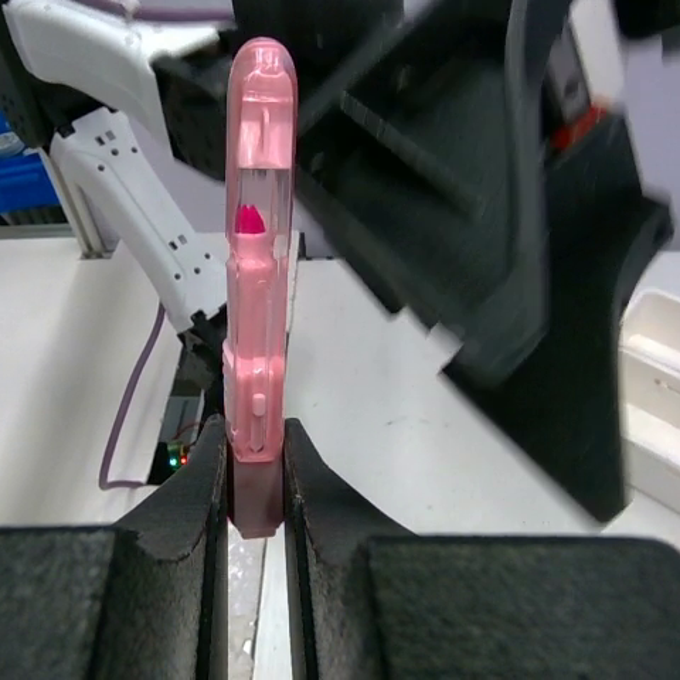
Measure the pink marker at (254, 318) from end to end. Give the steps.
True size ≈ 9.9 cm
Opposite edges: (246, 536), (265, 39)
Apparent size = sqrt((265 - 246)^2 + (536 - 39)^2) = 497 px
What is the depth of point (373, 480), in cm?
53.3
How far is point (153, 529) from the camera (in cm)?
7.7
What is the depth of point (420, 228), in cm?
11.7
